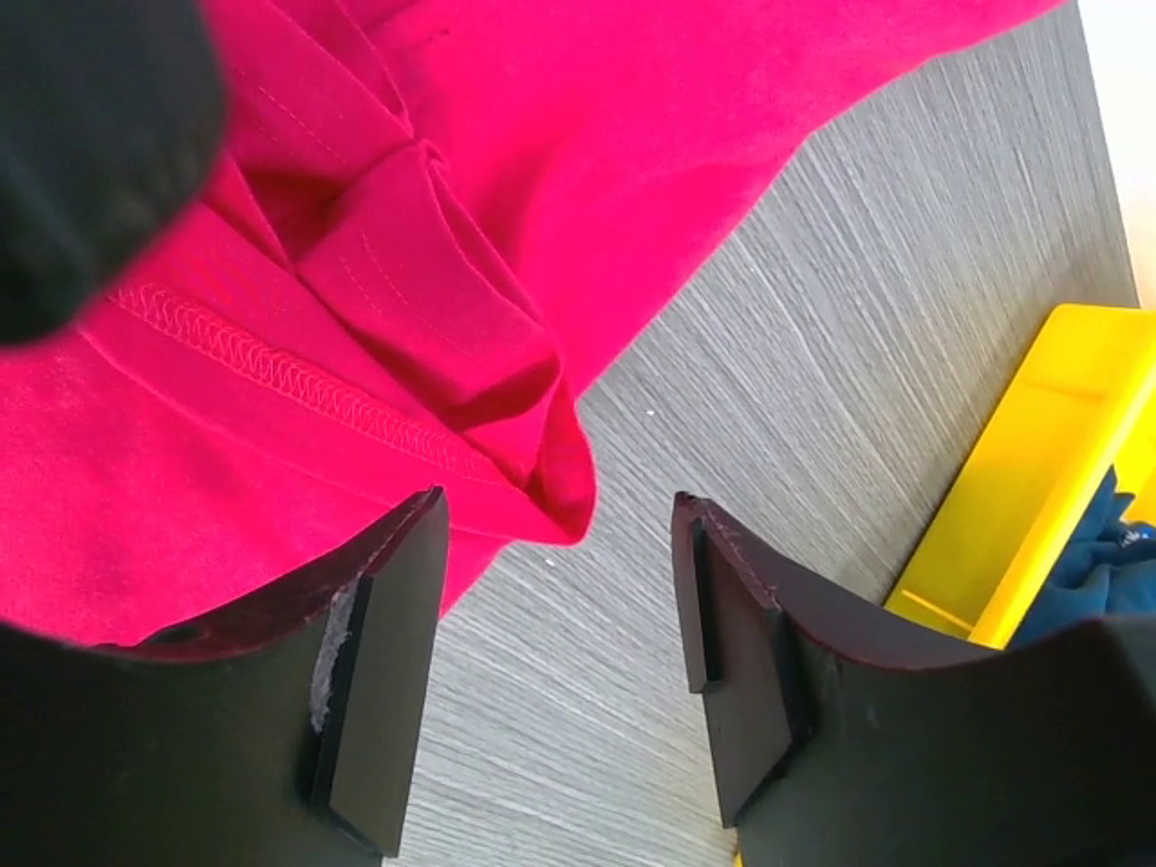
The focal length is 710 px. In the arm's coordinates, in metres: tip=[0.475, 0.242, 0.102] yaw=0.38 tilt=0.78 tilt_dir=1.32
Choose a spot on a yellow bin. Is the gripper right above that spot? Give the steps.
Yellow bin: pixel (1073, 416)
Going straight down, the gripper lands at: (483, 460)
Error right in the image ~ 0.291 m
Error up in the image ~ -0.021 m, after correcting for the viewing angle (in raw pixels, the point is above the landing spot)
Image right, in the arm's axes = (cos(yaw), sin(yaw)) = (cos(0.38), sin(0.38)) = (0.929, 0.371)
Image up, in the arm's axes = (-sin(yaw), cos(yaw)) = (-0.371, 0.929)
Move = error right * image right + error up * image up = 0.291 * (0.929, 0.371) + (-0.021) * (-0.371, 0.929) = (0.278, 0.088) m
Target = tip + move = (0.475, 0.242) + (0.278, 0.088) = (0.753, 0.330) m
Distance to move = sqrt(0.278**2 + 0.088**2) = 0.292 m
Lined up (within 0.02 m)? 0.292 >= 0.02, so no
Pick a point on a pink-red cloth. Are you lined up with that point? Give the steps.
Pink-red cloth: pixel (167, 468)
Going straight down, the gripper lands at: (483, 460)
Error right in the image ~ -0.072 m
Error up in the image ~ 0.007 m
Image right, in the arm's axes = (cos(yaw), sin(yaw)) = (cos(0.38), sin(0.38)) = (0.929, 0.371)
Image up, in the arm's axes = (-sin(yaw), cos(yaw)) = (-0.371, 0.929)
Move = error right * image right + error up * image up = -0.072 * (0.929, 0.371) + 0.007 * (-0.371, 0.929) = (-0.069, -0.020) m
Target = tip + move = (0.475, 0.242) + (-0.069, -0.020) = (0.406, 0.222) m
Distance to move = sqrt((-0.069)**2 + (-0.020)**2) = 0.072 m
Lined up (within 0.02 m)? 0.072 >= 0.02, so no
